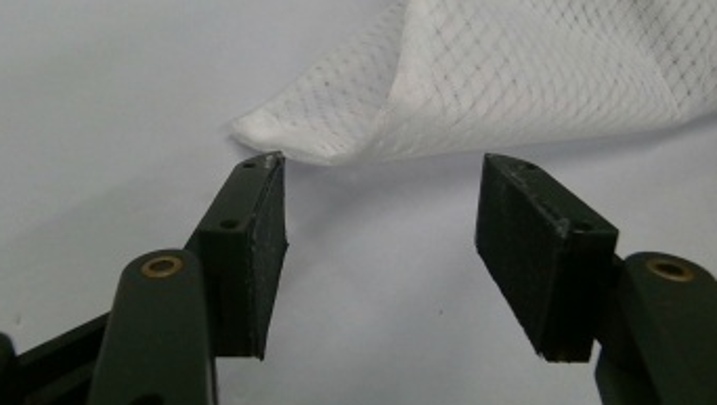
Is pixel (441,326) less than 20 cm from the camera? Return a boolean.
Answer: true
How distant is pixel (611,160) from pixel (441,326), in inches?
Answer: 4.3 in
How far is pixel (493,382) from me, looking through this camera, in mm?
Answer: 144 mm
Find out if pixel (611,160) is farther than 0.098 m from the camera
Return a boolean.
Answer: true
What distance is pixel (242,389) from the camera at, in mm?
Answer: 122 mm
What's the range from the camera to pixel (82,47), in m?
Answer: 0.145 m
